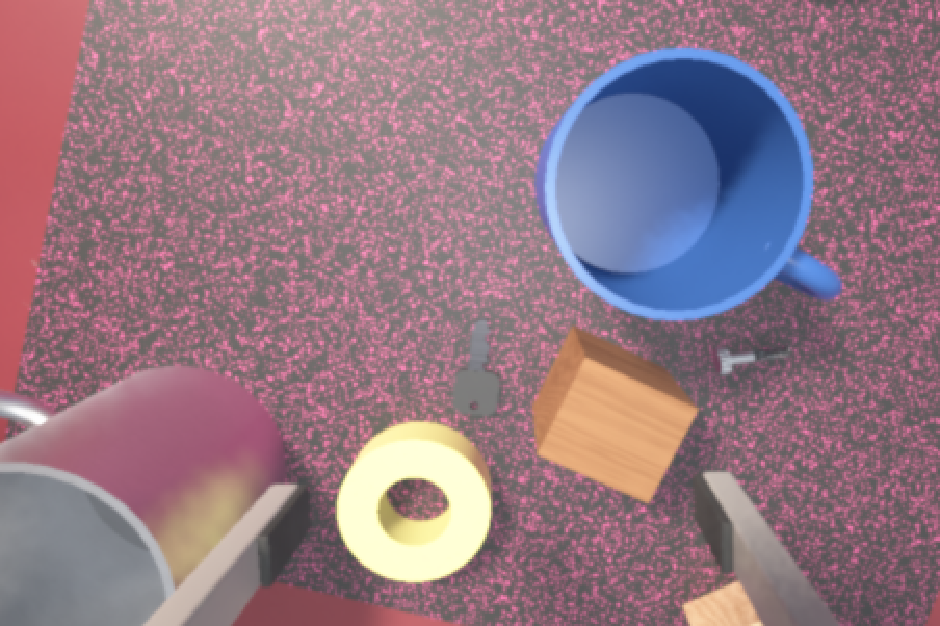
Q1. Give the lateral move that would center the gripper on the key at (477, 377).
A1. I'd say 1.8 centimetres to the left.

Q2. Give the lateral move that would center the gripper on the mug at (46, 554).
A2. I'd say 18.7 centimetres to the left.

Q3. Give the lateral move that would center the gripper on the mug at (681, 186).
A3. I'd say 7.1 centimetres to the right.

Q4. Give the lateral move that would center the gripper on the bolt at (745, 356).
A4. I'd say 10.2 centimetres to the right.

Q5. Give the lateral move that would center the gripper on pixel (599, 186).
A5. I'd say 3.6 centimetres to the right.

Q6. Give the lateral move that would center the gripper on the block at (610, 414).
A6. I'd say 3.6 centimetres to the right.

